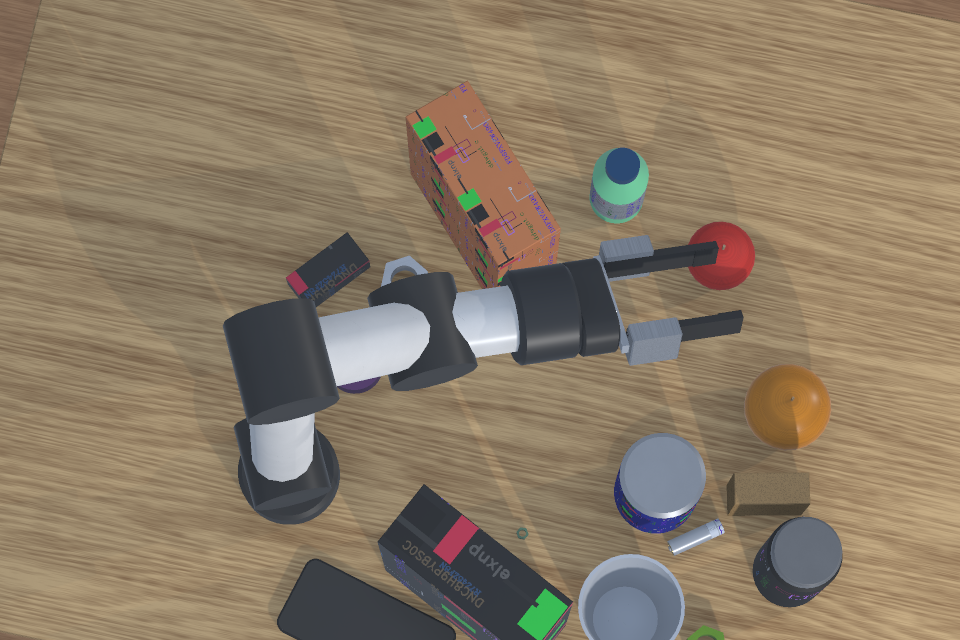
[request] How far away from the viewer does the spot at x=651, y=585 sit? No need to be exact. Write numbers in words.
[reply] two hundred forty-four centimetres
[request] Distance, the cup at pixel x=631, y=600 to the bottle at pixel x=618, y=185? No need to be exact. Write numbers in words.
[reply] thirty-seven centimetres
[request] Where along the depth axis is the cup at pixel x=631, y=600, counting from the camera? No need to be exact. Write numbers in words.
[reply] two hundred forty-eight centimetres
[request] Looking at this photo, what's the depth of the bottle at pixel x=618, y=185? No need to be exact. Write numbers in words.
[reply] two hundred forty-five centimetres
[request] distance camera the spot at x=776, y=402
No need to be exact. Write numbers in words.
[reply] two hundred forty-five centimetres
[request] closer to camera: the box at pixel x=329, y=270 or the spot at x=288, y=355?
[reply] the spot at x=288, y=355
[request] What's the distance between the box at pixel x=329, y=270 and the spot at x=288, y=355? No need to be exact. Write numbers in words.
[reply] fifty-four centimetres
[request] From where this photo was taken, how far away is the spot at x=529, y=336? No need to be exact. Write numbers in words.
[reply] two hundred twelve centimetres
